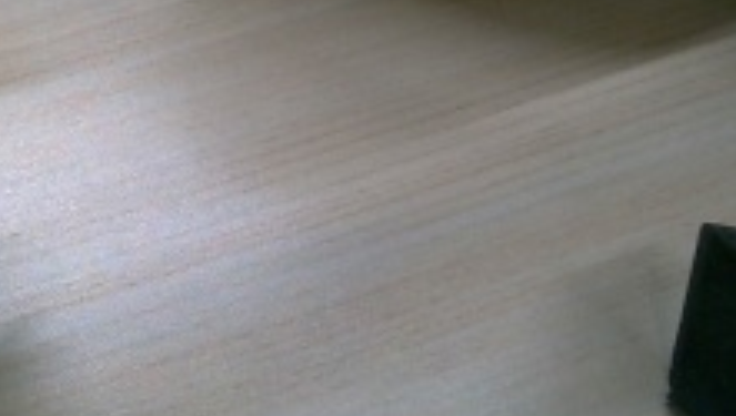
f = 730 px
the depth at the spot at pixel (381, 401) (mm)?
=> 97 mm from the camera.
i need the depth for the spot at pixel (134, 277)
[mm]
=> About 99 mm.
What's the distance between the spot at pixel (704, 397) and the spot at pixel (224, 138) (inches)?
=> I'd say 2.8 in.
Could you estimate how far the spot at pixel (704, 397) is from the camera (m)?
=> 0.090 m from the camera.
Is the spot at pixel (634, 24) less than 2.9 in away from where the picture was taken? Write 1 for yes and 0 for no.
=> 0
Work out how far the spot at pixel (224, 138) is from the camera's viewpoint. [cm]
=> Looks like 11.1 cm.
